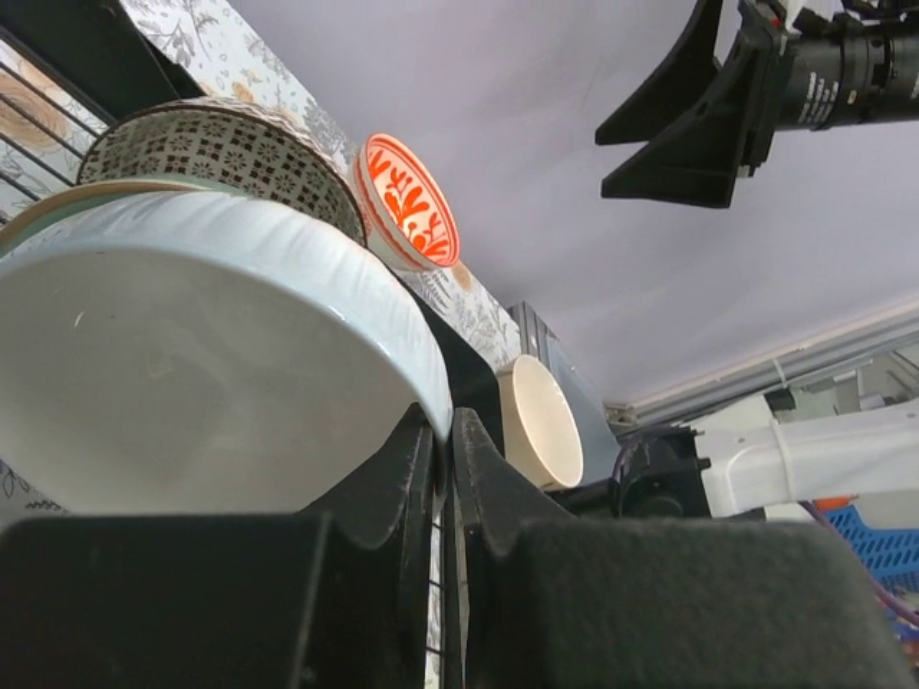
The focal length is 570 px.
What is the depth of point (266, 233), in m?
0.107
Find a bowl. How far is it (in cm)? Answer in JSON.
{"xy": [237, 144], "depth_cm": 20.2}
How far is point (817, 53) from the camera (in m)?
0.323
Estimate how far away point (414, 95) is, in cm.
52.8
